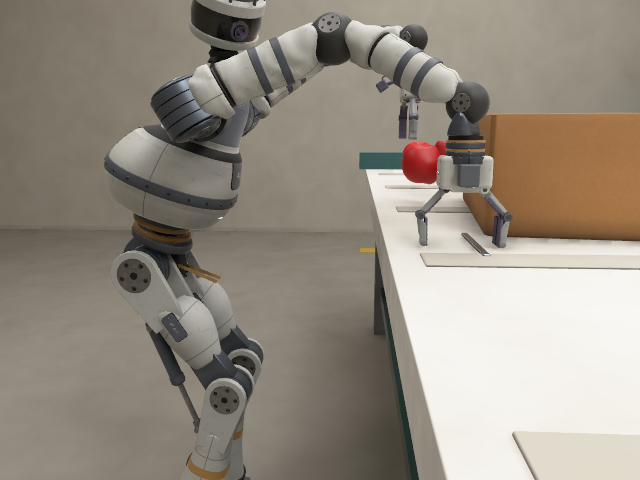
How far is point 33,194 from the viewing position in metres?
5.325

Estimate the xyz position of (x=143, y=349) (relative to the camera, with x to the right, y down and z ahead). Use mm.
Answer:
(-794, 492, 2470)

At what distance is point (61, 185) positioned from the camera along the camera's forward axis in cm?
528.9

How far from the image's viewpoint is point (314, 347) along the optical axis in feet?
8.169

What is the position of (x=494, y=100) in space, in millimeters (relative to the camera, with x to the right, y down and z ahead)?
(1552, -1241, 4887)

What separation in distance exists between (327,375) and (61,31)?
4409mm

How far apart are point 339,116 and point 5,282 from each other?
298.9 cm

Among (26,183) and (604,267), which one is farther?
(26,183)

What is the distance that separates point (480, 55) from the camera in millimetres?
4819

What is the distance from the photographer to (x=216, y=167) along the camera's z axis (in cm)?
113.7

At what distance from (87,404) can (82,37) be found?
4099 mm

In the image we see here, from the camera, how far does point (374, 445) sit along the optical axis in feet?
5.649

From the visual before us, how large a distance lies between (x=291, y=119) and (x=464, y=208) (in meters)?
3.882

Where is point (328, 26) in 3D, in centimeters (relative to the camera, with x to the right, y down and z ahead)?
(1.5, -36.5, 93.8)

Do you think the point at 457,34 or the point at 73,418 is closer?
the point at 73,418

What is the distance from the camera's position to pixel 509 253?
872 millimetres

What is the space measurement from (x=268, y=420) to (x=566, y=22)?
442.4cm

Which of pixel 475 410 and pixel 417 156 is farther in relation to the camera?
pixel 417 156

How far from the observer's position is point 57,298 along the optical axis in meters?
3.211

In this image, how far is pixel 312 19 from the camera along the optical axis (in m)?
4.846

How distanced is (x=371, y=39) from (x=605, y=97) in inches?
184.35

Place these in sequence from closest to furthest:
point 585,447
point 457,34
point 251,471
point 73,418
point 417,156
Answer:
point 585,447
point 417,156
point 251,471
point 73,418
point 457,34

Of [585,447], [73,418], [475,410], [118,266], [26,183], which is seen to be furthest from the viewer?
[26,183]
